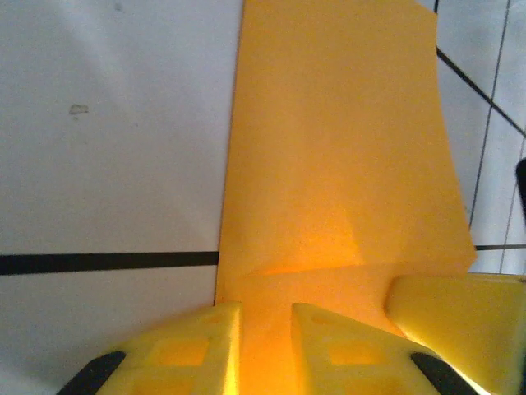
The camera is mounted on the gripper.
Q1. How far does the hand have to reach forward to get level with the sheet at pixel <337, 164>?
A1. 4.4 centimeters

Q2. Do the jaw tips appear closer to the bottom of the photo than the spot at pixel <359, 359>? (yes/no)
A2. no

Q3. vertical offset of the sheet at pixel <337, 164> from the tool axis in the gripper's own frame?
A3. 3.1 centimeters up

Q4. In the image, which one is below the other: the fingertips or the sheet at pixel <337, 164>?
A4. the fingertips

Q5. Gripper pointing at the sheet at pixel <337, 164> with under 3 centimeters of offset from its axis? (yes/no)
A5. no

